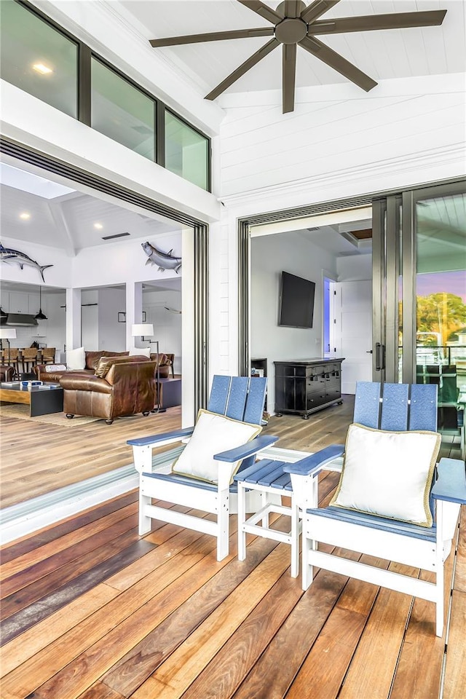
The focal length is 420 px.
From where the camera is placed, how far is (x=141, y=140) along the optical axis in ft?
11.1

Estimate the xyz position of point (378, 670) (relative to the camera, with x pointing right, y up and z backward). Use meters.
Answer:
(0.52, -1.14, -1.49)

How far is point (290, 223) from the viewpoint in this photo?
427 centimetres

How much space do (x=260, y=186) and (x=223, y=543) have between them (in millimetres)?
3101

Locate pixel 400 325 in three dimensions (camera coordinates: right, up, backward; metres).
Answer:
(1.32, 0.19, -3.29)

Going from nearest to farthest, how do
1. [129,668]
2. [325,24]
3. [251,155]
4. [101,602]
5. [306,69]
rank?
1. [129,668]
2. [101,602]
3. [325,24]
4. [306,69]
5. [251,155]

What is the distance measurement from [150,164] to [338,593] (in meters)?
3.21

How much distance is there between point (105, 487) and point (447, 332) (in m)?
2.78

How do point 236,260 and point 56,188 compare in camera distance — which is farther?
point 56,188

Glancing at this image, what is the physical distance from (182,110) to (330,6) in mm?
2010

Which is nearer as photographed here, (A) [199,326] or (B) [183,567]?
(B) [183,567]

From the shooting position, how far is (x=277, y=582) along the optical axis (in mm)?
2051

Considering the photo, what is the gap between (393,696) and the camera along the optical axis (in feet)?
4.51

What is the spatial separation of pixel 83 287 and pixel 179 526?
334 inches

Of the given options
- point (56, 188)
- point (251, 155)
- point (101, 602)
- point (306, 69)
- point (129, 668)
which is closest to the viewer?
point (129, 668)

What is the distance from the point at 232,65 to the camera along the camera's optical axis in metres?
3.47

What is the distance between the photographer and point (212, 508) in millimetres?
2291

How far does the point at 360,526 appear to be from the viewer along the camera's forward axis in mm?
1865

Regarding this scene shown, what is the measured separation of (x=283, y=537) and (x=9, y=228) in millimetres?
9005

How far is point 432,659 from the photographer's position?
5.05 ft

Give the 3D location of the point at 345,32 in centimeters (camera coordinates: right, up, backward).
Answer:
(61, 173, -229)

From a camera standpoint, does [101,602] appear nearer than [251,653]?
No

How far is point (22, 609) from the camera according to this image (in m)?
1.83
